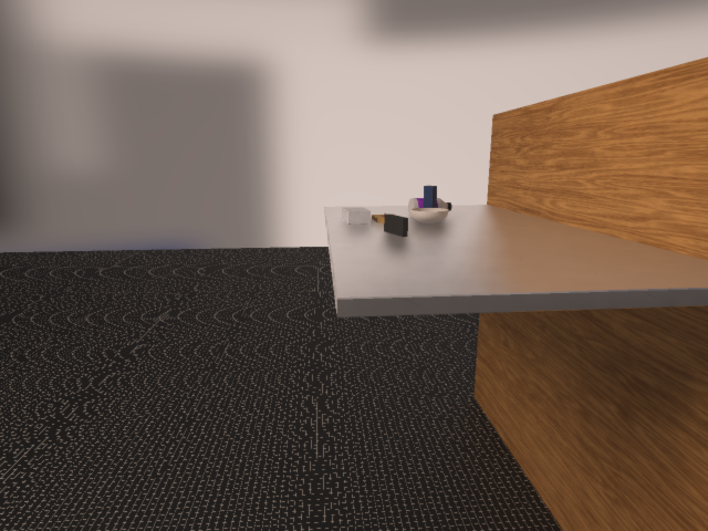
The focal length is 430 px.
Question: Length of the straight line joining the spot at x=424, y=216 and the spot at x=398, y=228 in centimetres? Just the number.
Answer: 23

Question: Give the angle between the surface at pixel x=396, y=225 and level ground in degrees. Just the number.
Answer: 90

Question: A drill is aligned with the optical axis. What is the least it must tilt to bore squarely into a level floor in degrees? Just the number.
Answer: 77

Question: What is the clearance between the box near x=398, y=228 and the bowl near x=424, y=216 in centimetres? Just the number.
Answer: 17

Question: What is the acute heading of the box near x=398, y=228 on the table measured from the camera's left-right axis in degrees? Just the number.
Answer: 65

